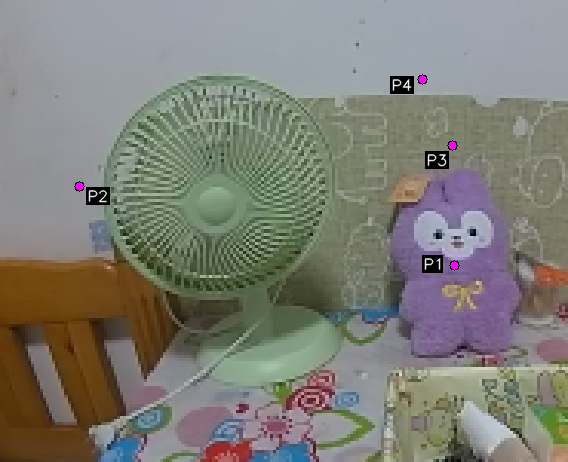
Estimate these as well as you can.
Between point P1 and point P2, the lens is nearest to point P1.
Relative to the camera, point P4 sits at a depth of 64.8 cm.
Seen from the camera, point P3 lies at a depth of 66.4 cm.
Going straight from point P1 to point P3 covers 16.9 cm.
